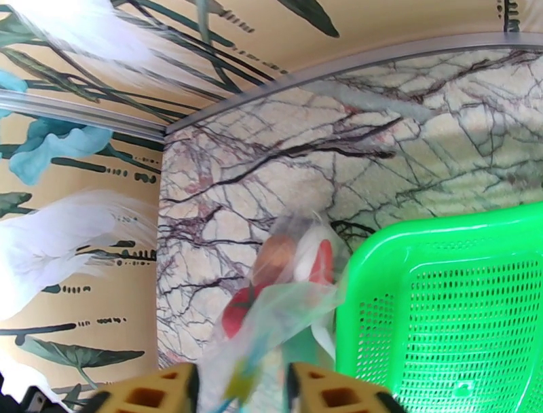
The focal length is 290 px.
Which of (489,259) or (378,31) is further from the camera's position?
(378,31)

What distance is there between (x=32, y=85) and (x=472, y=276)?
2.406ft

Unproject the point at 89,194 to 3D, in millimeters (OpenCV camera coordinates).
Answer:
(-364, -35, 557)

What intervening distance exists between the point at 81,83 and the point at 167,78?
0.171 m

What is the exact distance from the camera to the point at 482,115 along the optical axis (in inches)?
8.10

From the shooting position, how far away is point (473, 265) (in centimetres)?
21.7

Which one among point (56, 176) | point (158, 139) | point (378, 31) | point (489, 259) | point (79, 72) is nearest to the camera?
point (489, 259)

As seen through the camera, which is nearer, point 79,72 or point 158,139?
point 79,72

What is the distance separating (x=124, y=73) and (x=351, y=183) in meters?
0.386

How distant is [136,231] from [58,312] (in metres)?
0.274

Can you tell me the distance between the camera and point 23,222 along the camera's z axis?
448mm

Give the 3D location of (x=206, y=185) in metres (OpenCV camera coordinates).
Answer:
(-0.088, -0.045, 0.518)

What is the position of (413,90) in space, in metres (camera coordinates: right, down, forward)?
(0.179, -0.134, 0.260)

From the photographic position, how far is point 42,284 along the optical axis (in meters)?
0.467

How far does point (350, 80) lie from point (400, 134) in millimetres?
96

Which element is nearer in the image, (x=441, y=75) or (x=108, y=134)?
(x=441, y=75)

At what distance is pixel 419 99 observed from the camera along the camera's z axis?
256 millimetres

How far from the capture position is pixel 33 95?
15.70 inches

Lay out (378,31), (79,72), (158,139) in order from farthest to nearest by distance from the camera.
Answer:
1. (158,139)
2. (79,72)
3. (378,31)

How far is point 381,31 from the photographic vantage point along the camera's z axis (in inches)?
10.79

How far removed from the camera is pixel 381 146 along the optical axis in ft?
0.965

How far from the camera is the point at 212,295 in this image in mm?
511

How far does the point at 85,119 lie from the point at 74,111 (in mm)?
37
